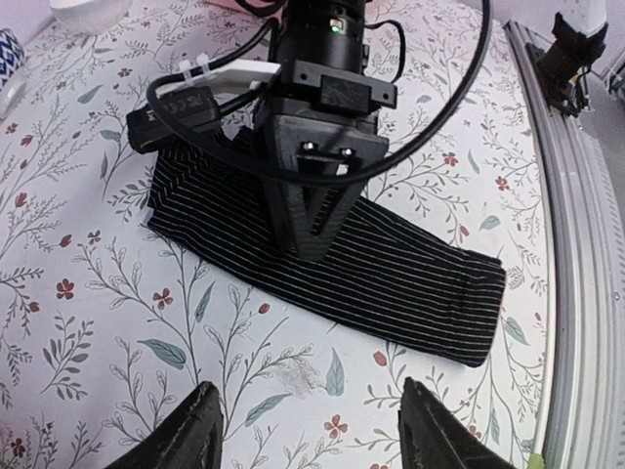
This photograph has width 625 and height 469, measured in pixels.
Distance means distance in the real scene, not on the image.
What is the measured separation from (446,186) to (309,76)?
0.187 metres

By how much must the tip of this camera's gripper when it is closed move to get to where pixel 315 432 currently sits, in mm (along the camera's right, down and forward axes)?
(3, 75, 88)

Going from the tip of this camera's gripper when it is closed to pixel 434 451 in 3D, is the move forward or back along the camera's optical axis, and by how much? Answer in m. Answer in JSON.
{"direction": "back", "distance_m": 0.029}

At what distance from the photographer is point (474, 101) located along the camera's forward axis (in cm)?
35.3

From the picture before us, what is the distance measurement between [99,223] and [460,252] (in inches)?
10.98

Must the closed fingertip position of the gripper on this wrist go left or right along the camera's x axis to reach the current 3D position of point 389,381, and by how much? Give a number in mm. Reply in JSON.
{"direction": "right", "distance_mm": 52}

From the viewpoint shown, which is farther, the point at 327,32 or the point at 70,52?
the point at 70,52

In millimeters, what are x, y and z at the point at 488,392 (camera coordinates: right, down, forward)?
(134, 122, 205)

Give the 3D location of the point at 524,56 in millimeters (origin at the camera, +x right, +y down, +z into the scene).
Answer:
(388, -313, 458)

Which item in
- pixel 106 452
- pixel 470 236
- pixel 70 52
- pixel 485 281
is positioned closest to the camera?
pixel 106 452

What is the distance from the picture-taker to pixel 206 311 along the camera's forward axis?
20.6 centimetres

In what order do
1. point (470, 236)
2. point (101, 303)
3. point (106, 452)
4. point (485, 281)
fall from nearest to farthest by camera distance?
point (106, 452)
point (101, 303)
point (485, 281)
point (470, 236)

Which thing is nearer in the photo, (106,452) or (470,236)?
(106,452)

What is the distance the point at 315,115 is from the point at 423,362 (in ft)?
0.576

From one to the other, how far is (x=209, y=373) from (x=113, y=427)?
0.253ft

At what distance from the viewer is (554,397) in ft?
0.738

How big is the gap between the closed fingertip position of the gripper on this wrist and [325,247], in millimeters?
105

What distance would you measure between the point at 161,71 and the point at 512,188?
1.260ft

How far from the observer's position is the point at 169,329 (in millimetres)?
197

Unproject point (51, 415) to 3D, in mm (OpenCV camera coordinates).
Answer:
(-175, 126, 153)

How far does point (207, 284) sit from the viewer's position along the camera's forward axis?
0.703ft

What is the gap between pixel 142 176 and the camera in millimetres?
242

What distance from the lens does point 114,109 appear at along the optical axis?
0.883ft

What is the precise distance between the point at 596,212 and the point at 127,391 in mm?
509

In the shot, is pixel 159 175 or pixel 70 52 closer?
pixel 159 175

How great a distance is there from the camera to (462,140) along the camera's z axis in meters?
0.315

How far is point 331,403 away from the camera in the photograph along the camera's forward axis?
0.192 meters
